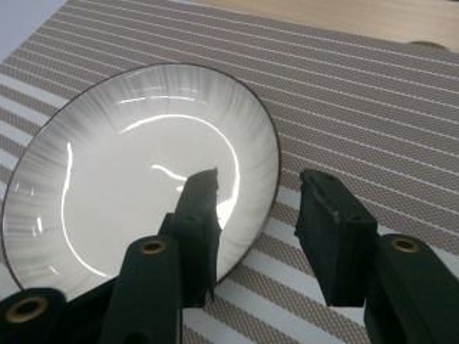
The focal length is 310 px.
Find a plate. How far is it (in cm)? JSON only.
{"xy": [171, 121], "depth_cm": 24.1}
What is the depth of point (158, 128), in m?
0.242
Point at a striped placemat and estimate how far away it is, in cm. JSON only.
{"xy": [387, 109], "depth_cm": 21.9}
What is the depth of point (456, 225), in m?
0.175
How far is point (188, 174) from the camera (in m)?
0.221
